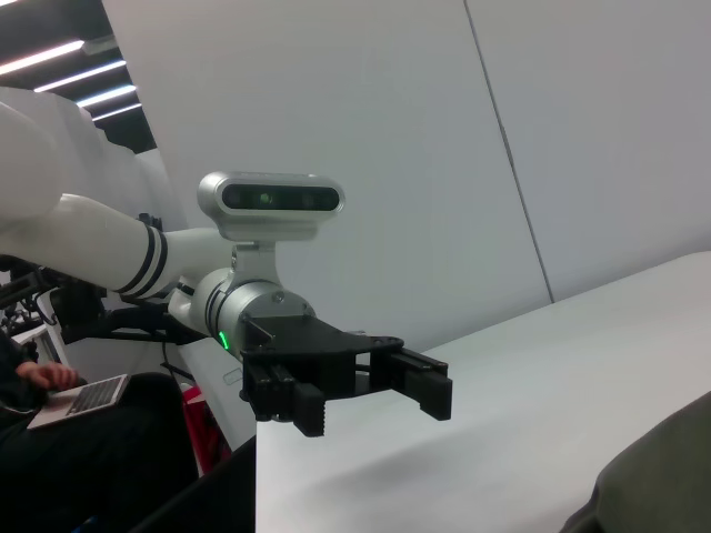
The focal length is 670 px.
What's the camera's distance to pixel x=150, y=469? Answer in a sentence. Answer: It's 1696 mm away.
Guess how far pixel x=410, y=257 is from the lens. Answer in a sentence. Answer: It's 844 mm away.
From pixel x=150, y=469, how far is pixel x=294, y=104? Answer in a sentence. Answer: The distance is about 1220 mm.
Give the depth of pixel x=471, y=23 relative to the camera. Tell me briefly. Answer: Roughly 816 mm.
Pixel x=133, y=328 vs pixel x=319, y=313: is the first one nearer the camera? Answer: No.
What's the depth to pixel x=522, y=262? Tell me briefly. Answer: 866 mm, roughly.
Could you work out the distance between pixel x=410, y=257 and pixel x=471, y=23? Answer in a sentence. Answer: That's roughly 291 mm.
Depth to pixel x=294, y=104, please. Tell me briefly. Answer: Estimated at 800 mm.
